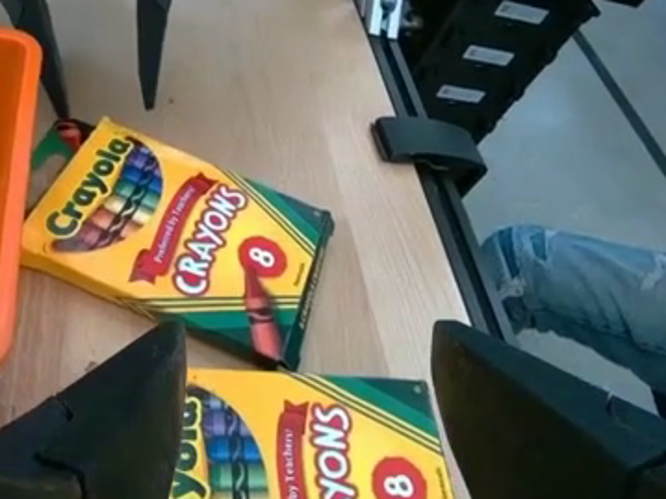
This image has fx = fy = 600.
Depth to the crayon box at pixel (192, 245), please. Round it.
22 centimeters

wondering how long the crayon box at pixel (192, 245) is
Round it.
10 centimeters

